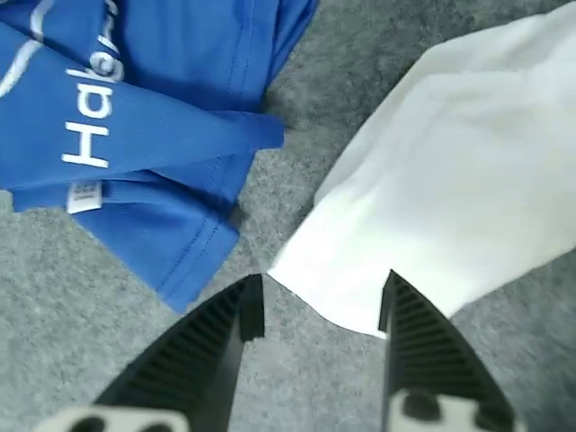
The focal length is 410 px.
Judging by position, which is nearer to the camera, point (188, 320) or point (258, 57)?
point (188, 320)

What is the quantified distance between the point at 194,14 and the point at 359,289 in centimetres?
14.3

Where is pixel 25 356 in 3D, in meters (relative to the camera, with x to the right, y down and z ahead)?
(-0.160, 0.085, 0.249)

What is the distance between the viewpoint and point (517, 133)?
0.162m

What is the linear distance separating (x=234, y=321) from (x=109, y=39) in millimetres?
135

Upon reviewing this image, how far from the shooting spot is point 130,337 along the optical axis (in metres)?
0.233

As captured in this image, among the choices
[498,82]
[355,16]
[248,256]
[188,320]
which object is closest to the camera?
[188,320]

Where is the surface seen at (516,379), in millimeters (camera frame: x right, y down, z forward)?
(109, 77, 194)

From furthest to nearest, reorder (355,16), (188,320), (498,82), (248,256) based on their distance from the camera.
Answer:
(248,256)
(355,16)
(498,82)
(188,320)

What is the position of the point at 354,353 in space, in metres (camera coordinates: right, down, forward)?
(0.034, 0.069, 0.207)

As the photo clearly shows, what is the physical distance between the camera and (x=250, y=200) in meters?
0.205

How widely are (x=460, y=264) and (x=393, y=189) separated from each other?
0.043 m

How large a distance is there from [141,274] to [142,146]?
0.218 ft

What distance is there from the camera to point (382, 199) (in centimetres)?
17.4

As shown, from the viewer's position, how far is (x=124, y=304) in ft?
0.753

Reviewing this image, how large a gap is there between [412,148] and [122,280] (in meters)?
0.168

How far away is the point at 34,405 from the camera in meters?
0.255

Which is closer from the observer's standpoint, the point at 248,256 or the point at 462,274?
the point at 462,274

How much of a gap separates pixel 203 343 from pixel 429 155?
0.391 ft

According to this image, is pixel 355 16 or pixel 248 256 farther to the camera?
pixel 248 256

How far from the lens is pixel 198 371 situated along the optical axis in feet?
0.290

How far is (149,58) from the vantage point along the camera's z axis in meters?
0.180

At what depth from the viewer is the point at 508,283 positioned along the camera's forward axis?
18.8cm
